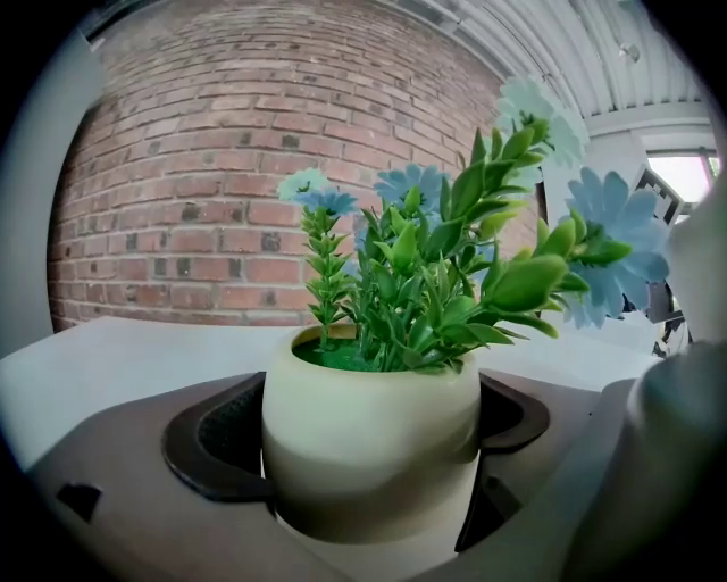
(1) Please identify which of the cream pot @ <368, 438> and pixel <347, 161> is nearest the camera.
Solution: The cream pot @ <368, 438> is in front.
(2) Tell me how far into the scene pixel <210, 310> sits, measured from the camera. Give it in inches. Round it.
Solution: About 11 in from the camera.
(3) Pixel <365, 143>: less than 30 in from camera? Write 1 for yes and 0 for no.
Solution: 1
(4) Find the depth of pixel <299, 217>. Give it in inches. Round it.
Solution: 13 in or so.
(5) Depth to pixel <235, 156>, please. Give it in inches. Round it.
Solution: Maybe 10 in.
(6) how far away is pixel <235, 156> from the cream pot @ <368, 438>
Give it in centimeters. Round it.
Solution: I'd say 48 cm.
